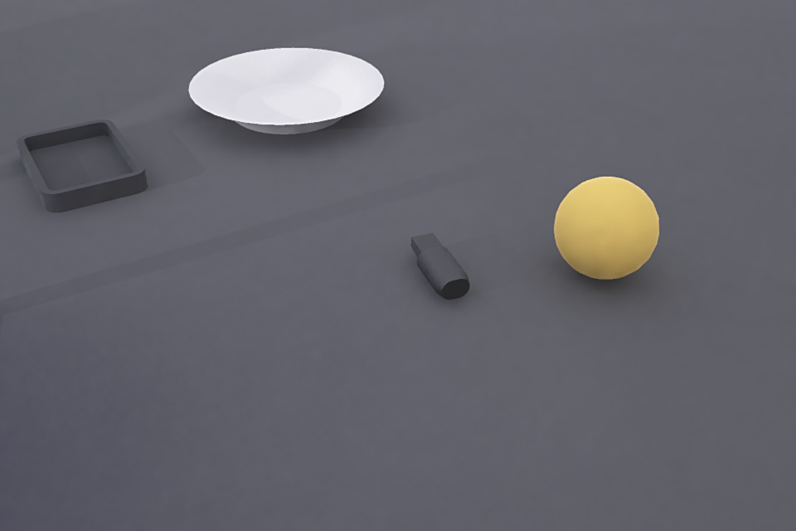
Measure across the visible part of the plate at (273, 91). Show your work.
Real span ≈ 13.7 cm
Edges: (189, 91), (381, 91)
Span in the image = 381 − 189 = 192 px
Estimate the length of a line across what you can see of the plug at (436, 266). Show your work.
Real span ≈ 1.8 cm
Edges: (425, 275), (452, 256)
Span in the image = √((452 − 425)² + (275 − 256)²) = 33 px
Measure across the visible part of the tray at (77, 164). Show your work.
Real span ≈ 6.4 cm
Edges: (30, 177), (133, 151)
Span in the image = √((133 − 30)² + (177 − 151)²) = 106 px
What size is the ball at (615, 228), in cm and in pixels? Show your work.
Real span ≈ 5.3 cm
Edges: (554, 228), (658, 228)
Span in the image = 658 − 554 = 104 px
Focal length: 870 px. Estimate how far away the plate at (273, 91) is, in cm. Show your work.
Distance from the camera = focal length × real span ÷ span in the image = 870 × 13.7 ÷ 192 = 62.1 cm
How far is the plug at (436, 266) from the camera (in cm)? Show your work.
Distance from the camera = focal length × real span ÷ span in the image = 870 × 1.8 ÷ 33 = 47.5 cm
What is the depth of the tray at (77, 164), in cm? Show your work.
Distance from the camera = focal length × real span ÷ span in the image = 870 × 6.4 ÷ 106 = 52.5 cm
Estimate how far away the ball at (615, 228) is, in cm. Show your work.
Distance from the camera = focal length × real span ÷ span in the image = 870 × 5.3 ÷ 104 = 44.3 cm
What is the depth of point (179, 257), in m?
0.485
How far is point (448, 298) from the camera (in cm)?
45.2
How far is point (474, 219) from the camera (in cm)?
52.2
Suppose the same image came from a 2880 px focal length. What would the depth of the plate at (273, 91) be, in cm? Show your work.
Distance from the camera = focal length × real span ÷ span in the image = 2880 × 13.7 ÷ 192 = 205.5 cm
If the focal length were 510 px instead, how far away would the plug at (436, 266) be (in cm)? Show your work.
Distance from the camera = focal length × real span ÷ span in the image = 510 × 1.8 ÷ 33 = 27.8 cm
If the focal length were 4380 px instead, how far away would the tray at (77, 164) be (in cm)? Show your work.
Distance from the camera = focal length × real span ÷ span in the image = 4380 × 6.4 ÷ 106 = 264.5 cm
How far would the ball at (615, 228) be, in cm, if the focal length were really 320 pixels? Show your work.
Distance from the camera = focal length × real span ÷ span in the image = 320 × 5.3 ÷ 104 = 16.3 cm
